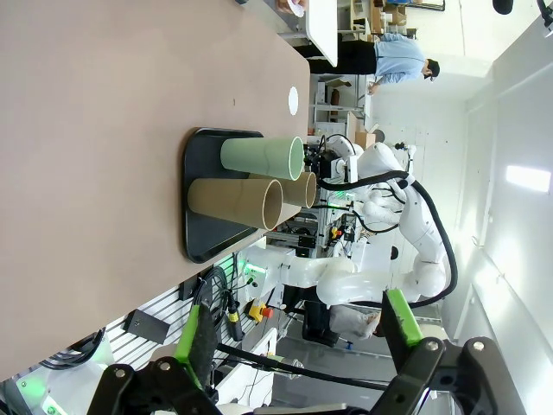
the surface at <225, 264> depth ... 102.7 centimeters
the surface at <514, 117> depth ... 293.3 centimeters
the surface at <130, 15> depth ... 35.2 centimeters
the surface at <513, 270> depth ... 277.8 centimeters
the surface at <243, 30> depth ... 64.7 centimeters
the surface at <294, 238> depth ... 274.3 centimeters
